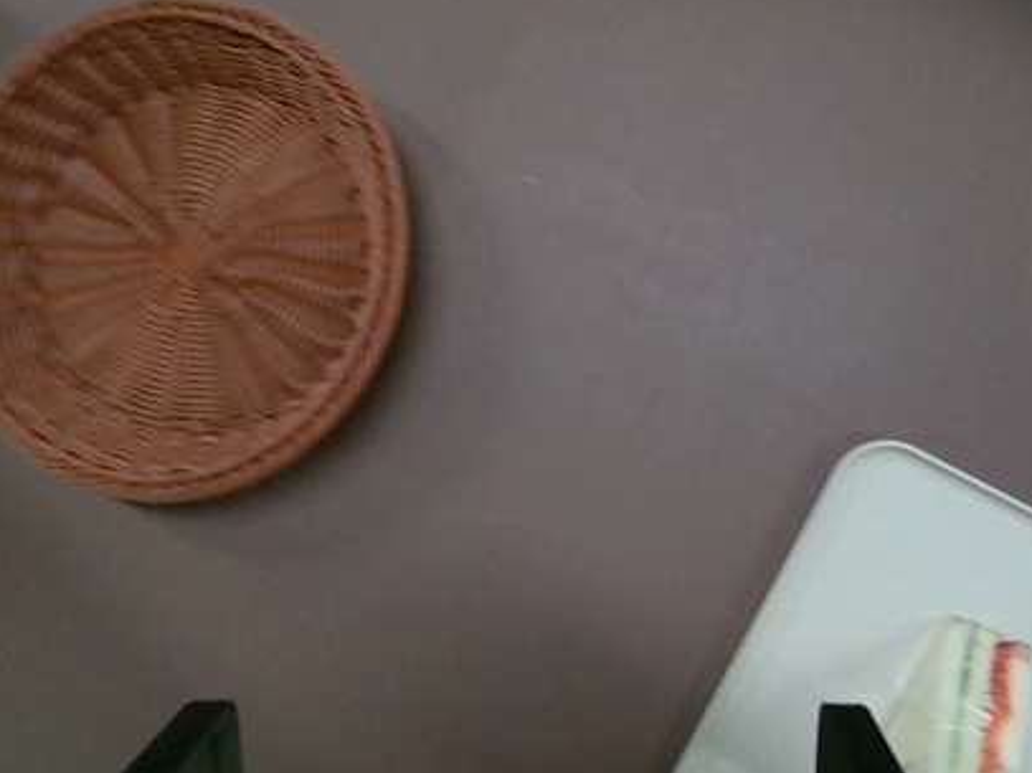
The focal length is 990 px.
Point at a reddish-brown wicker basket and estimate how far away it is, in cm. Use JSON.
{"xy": [178, 234], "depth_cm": 60.9}
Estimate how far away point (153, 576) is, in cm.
61.8
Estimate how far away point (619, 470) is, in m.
0.593
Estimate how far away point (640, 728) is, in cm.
58.7
